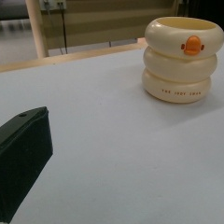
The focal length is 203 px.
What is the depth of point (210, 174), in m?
0.19
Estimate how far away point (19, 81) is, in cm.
33.3
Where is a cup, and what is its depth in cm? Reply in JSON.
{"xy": [184, 65], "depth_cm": 25.1}
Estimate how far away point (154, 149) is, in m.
0.22
